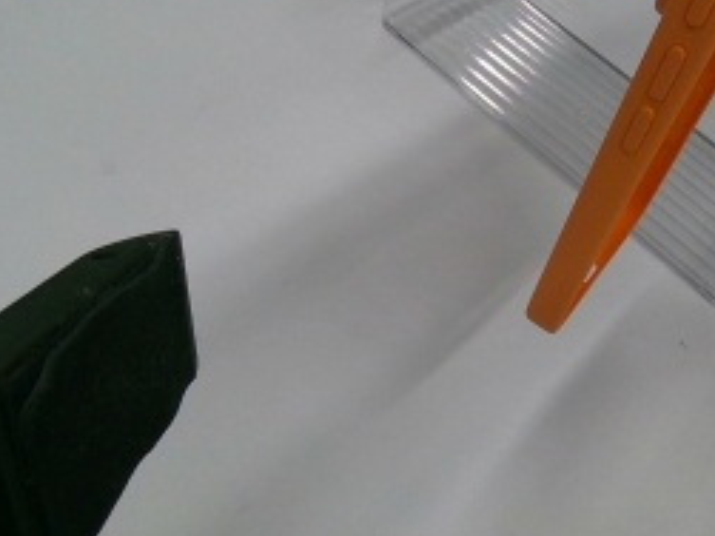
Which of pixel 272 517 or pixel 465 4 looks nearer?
pixel 272 517

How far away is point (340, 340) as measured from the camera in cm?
26.2

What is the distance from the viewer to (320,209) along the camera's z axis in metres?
0.294

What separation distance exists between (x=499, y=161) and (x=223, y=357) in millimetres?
169

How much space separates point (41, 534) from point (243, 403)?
18.1 cm

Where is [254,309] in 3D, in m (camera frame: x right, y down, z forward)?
(-0.041, 0.017, 0.266)

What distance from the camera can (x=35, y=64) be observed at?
1.055 feet

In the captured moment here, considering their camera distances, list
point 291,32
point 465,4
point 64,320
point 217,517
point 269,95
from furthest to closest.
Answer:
point 465,4, point 291,32, point 269,95, point 217,517, point 64,320

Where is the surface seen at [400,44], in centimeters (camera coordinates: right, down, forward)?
(2.5, -13.0, 35.6)

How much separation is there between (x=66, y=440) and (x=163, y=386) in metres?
0.020

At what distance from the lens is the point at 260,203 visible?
29.3 cm

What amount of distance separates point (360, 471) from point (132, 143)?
183mm

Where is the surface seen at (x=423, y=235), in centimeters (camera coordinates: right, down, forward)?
(3.2, -1.6, 29.2)

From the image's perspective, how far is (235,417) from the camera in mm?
244

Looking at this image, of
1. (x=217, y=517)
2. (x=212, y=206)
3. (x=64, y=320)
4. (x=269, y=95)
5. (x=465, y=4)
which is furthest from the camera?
(x=465, y=4)

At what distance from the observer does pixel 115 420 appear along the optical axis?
79mm

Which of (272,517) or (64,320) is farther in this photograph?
(272,517)

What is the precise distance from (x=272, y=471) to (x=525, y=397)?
0.105 meters

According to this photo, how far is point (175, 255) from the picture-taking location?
9.3 cm

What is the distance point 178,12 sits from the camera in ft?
1.148

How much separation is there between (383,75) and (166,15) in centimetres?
12.0

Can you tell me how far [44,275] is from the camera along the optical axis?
267mm

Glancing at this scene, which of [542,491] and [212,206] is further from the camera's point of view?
[212,206]
